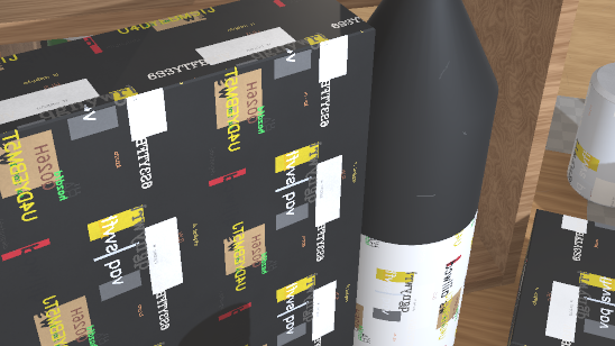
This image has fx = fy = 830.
[request] Tell me which of the box located at (x=572, y=301) and the surface at (x=478, y=156) is more distant from the lens.
[1] the surface at (x=478, y=156)
[2] the box located at (x=572, y=301)
[reply] [2]
[request] distance camera the bottle located at (x=419, y=180)
[1] 16.5 inches
[2] 28.2 inches
[3] 9.6 inches
[4] 48.3 inches
[reply] [1]
[request] I'd like the distance from the camera to the surface at (x=346, y=49).
[1] 8.5 inches
[2] 23.2 inches
[3] 5.1 inches
[4] 14.0 inches
[reply] [4]
[request] In this image, which is closer: the surface at (x=581, y=194) or the surface at (x=70, y=10)?
[1] the surface at (x=70, y=10)
[2] the surface at (x=581, y=194)
[reply] [1]
